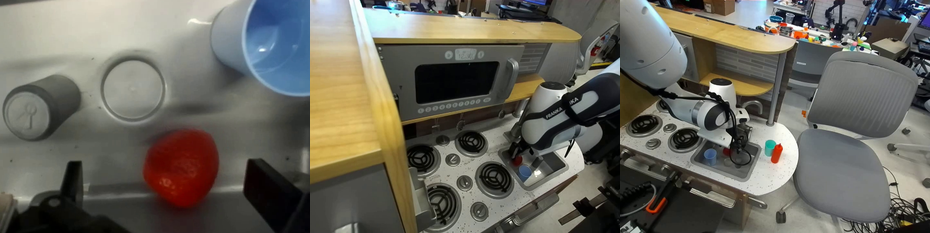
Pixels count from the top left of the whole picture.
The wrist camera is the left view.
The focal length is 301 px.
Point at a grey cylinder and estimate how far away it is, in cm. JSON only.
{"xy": [40, 108], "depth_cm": 14.3}
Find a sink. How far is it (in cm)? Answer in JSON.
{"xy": [32, 166], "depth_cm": 21.4}
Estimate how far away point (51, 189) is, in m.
0.219
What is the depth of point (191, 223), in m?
0.172
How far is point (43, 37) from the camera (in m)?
0.190
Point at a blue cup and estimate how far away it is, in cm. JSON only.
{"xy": [298, 43], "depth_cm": 14.9}
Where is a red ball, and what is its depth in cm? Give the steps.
Pixel: (182, 167)
Edge pixels: (154, 144), (213, 185)
Size in pixels = √((213 − 154)² + (185 − 144)²) = 72 px
Real size ≈ 4.2 cm
Distance from the camera = focal length × real size / size in pixels = 301 × 4.2 / 72 = 17.6 cm
